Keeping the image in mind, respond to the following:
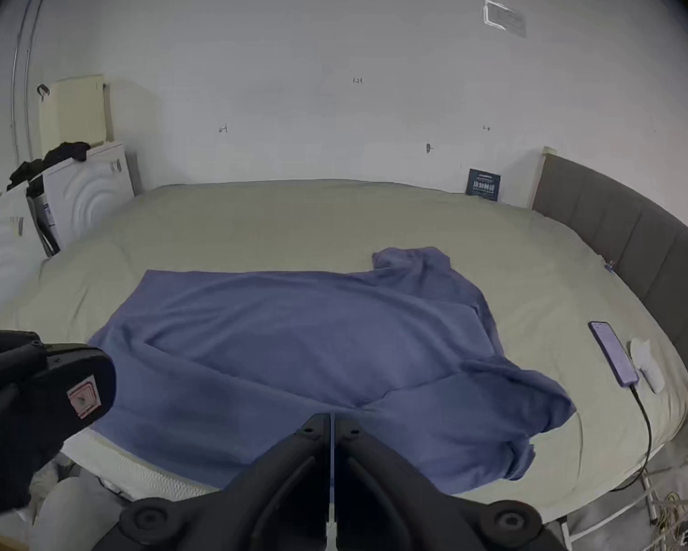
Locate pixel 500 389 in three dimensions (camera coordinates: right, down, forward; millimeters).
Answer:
(172, 118, 226)

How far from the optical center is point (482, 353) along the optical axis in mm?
301

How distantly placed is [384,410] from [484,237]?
1.920 feet

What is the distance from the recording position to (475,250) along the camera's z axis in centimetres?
56.4

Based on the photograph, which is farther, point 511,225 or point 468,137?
point 468,137

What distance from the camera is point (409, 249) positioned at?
1.749 feet

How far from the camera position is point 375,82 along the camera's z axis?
3.025ft

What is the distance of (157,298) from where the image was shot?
0.370m

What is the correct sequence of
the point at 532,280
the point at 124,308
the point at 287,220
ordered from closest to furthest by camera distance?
1. the point at 124,308
2. the point at 532,280
3. the point at 287,220

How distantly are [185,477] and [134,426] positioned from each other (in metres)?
0.089

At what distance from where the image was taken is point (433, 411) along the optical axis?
22.6 cm

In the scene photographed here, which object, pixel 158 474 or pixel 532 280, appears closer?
pixel 158 474

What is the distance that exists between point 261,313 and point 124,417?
23.4cm

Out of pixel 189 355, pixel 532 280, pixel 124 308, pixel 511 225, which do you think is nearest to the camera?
pixel 189 355

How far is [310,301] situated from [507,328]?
319mm

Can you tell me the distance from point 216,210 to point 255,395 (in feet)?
2.222

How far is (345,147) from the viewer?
109.2cm

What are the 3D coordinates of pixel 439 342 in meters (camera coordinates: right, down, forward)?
(0.127, 0.086, 0.316)

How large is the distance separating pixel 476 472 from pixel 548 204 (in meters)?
1.203

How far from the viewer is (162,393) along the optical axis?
0.732 ft

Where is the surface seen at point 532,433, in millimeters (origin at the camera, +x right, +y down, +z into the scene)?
(198, 155, 182)

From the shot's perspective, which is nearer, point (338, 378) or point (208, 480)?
point (208, 480)

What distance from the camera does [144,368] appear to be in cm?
24.5
